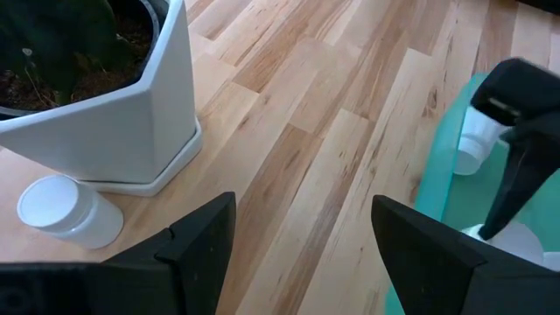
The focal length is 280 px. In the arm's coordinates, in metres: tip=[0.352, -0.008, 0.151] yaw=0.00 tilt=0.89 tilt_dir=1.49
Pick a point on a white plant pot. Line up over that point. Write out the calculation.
White plant pot: at (131, 114)
Where the gripper would land: (276, 274)
Gap right in the image ≈ -0.092 m
Gap up in the image ≈ 0.064 m
Image right, in the arm's axes = (cos(yaw), sin(yaw)) = (cos(0.00), sin(0.00)) = (1.000, 0.000)
Image up, in the arm's axes = (-sin(yaw), cos(yaw)) = (0.000, 1.000)
Move = gap right × image right + gap up × image up = -0.092 × (1.000, 0.000) + 0.064 × (0.000, 1.000) = (-0.092, 0.064) m
Goal = tip + move = (0.352, -0.008) + (-0.092, 0.064) = (0.260, 0.056) m
Distance to move = √((-0.092)² + 0.064²) = 0.112 m
Already lined up (within 0.02 m)? 0.112 ≥ 0.02, so no
